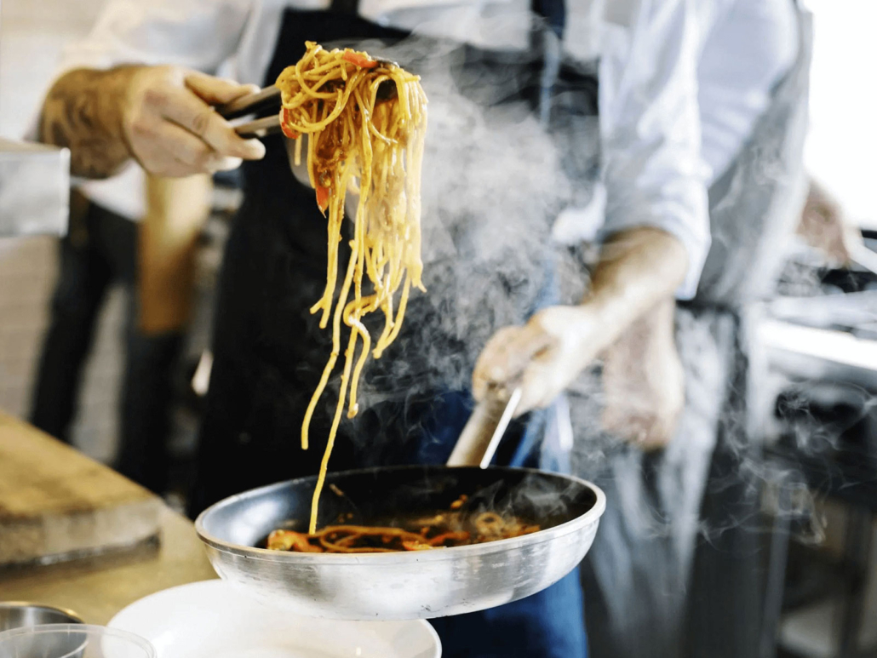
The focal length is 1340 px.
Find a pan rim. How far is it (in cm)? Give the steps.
Location: (402, 555)
Endpoints: (202, 538), (605, 510)
Size in pixels = √((605 - 202)² + (538 - 510)²) = 404 px
True size ≈ 28.0 cm
Depth = focal length × true size / size in pixels = 1340 × 28.0 / 404 = 92.9 cm
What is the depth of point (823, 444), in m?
1.195
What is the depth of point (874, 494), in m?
1.171
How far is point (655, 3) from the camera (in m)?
1.246
